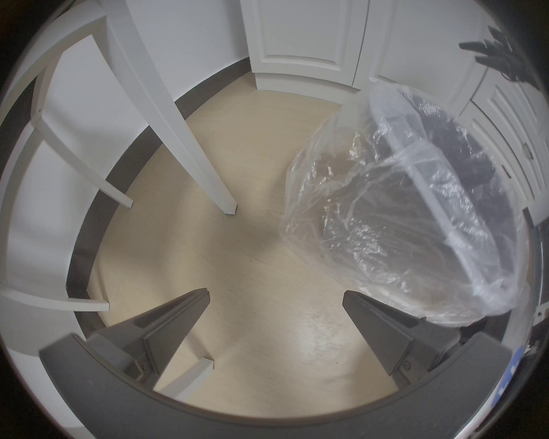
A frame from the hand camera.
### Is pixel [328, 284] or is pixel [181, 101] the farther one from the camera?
Pixel [181, 101].

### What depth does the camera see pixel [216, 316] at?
244 mm.

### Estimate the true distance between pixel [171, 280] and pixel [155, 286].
54 mm.

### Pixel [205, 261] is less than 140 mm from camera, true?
No.

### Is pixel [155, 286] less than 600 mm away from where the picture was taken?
Yes.

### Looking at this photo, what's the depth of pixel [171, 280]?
273 mm.

